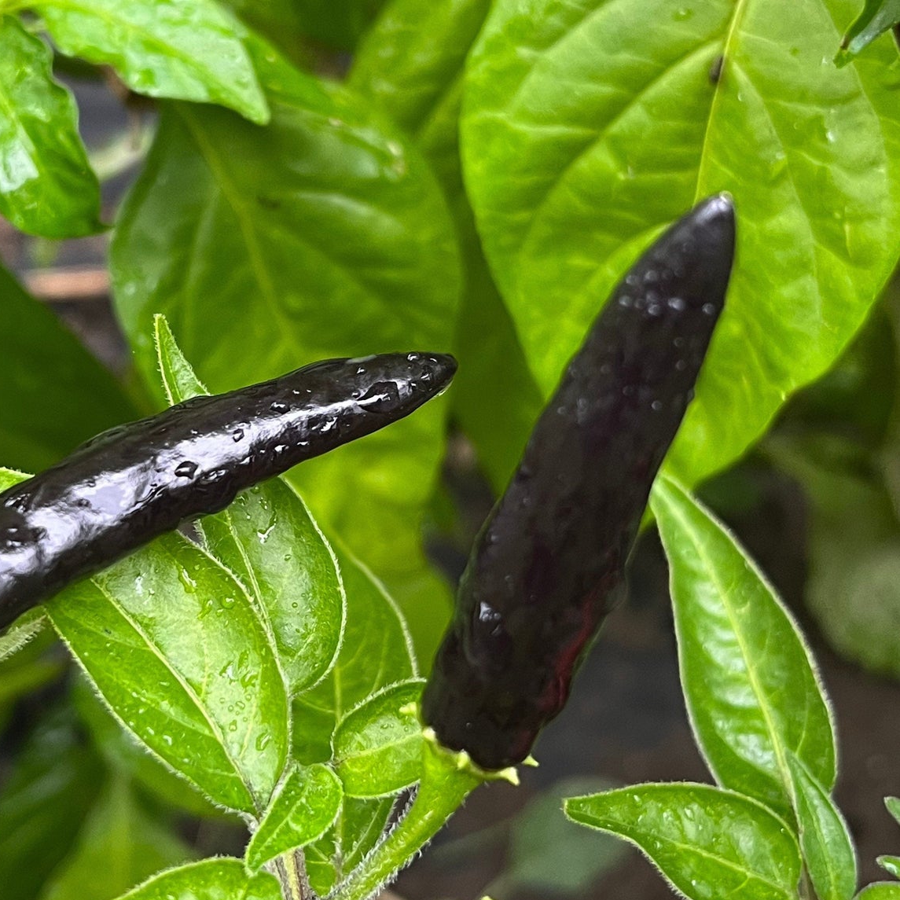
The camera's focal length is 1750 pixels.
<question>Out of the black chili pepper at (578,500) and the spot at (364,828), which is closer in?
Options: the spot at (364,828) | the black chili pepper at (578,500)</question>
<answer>the black chili pepper at (578,500)</answer>
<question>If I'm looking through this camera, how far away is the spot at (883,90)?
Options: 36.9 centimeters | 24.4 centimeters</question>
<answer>24.4 centimeters</answer>
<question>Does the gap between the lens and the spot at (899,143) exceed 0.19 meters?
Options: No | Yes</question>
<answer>Yes</answer>
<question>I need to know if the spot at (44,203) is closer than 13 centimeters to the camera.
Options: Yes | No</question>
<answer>No</answer>
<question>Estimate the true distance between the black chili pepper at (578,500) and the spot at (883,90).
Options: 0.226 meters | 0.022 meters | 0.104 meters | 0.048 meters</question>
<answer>0.104 meters</answer>
